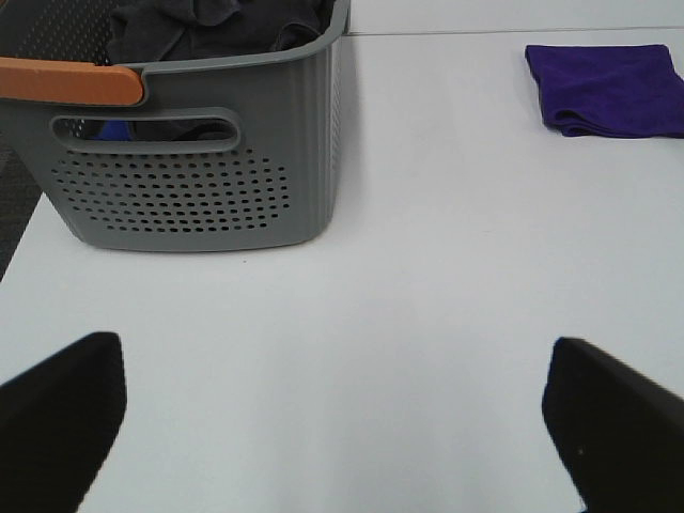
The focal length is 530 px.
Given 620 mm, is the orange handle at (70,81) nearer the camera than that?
yes
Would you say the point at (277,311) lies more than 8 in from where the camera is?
yes
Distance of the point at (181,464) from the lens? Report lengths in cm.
Around 34.3 cm.
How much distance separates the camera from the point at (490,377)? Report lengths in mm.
The point at (490,377) sits about 371 mm away.
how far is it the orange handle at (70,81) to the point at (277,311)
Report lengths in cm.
That's roughly 21.2 cm.
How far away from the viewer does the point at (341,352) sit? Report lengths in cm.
I'd say 38.8 cm.
